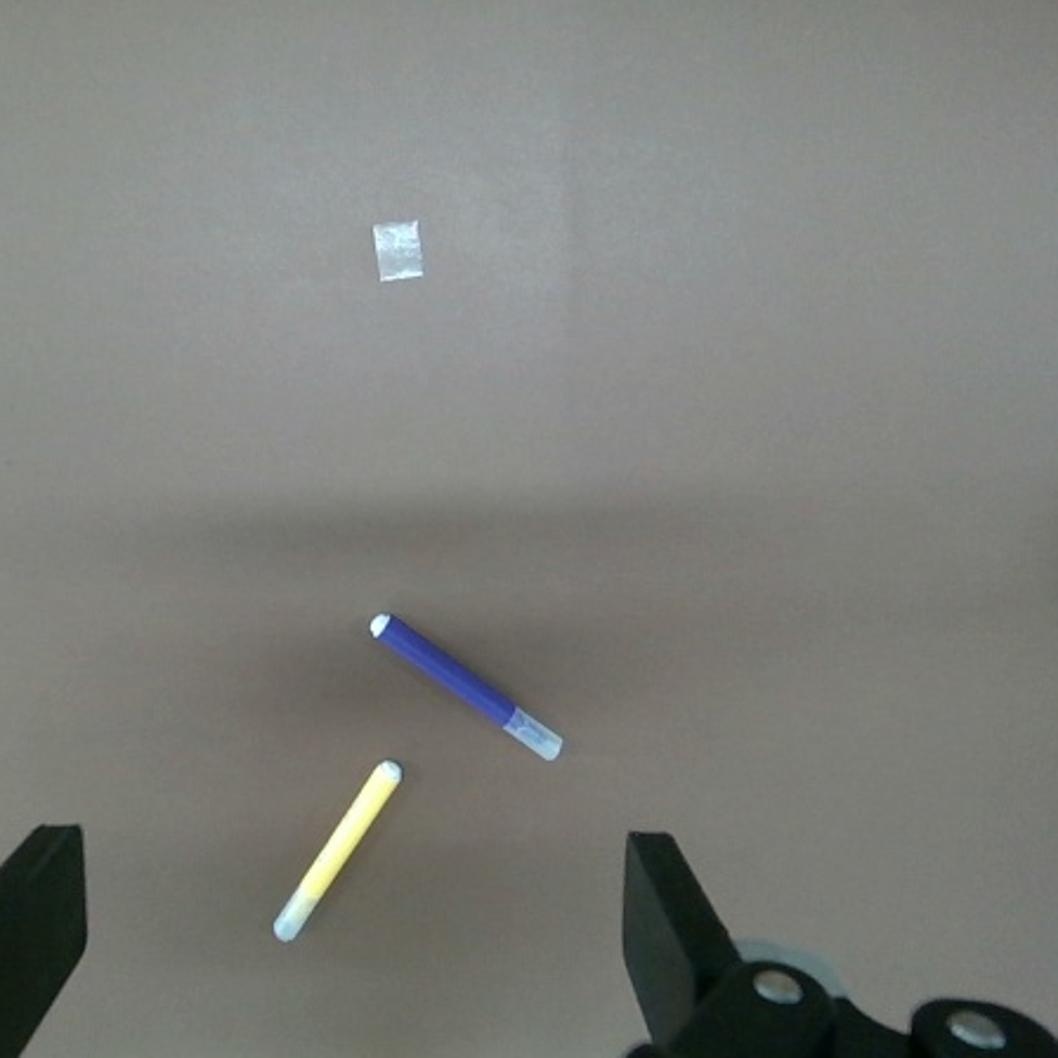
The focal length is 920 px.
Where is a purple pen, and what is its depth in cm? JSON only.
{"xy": [390, 631], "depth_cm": 52.8}
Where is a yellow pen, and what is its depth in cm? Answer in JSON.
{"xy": [386, 778], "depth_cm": 54.3}
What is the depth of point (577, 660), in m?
0.533
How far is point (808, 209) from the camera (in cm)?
48.4
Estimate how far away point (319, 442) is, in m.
0.516
